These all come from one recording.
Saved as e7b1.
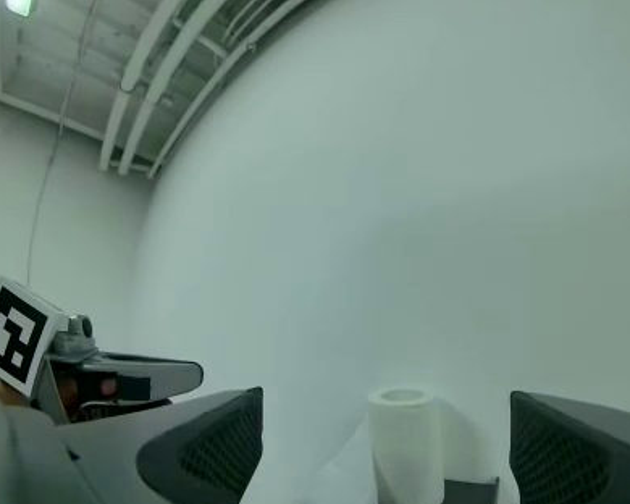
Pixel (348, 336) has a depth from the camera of 28.0cm.
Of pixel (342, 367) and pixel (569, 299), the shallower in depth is pixel (569, 299).
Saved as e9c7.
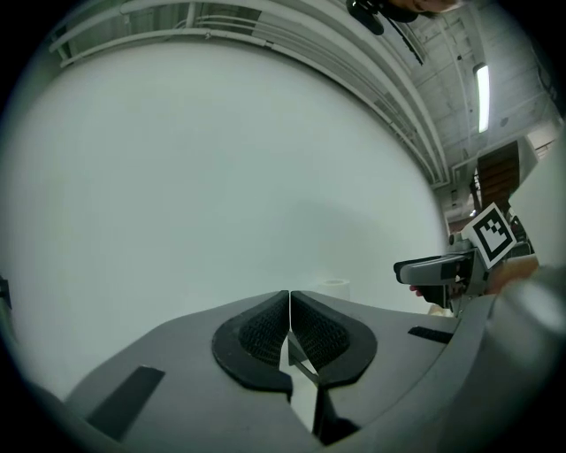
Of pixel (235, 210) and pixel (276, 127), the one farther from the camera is pixel (276, 127).
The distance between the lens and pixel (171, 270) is 16.7cm.
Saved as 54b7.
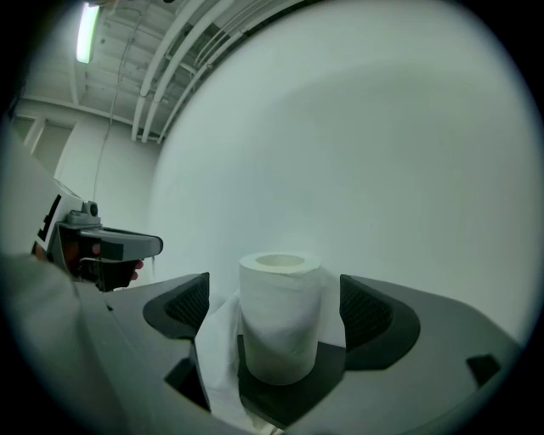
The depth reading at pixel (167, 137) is 131.2cm.
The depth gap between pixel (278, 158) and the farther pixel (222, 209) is 5.7cm.
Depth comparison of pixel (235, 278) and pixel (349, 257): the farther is pixel (235, 278).
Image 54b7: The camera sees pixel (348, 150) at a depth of 11.1cm.
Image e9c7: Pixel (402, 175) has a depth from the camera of 82.6cm.
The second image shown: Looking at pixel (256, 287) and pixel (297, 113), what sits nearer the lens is pixel (256, 287).
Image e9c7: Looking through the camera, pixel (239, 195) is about 24.5cm away.
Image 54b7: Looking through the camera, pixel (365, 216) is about 9.8cm away.
